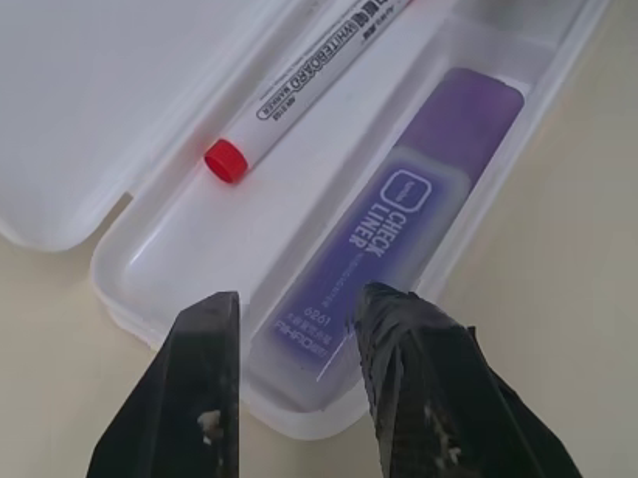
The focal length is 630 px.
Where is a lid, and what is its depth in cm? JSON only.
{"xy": [44, 33], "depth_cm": 17.0}
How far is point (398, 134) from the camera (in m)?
0.202
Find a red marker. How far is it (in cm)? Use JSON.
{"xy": [300, 84], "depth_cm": 20.8}
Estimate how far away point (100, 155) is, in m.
0.198
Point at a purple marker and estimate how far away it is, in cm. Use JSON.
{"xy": [393, 230], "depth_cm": 18.3}
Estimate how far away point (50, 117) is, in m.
0.180
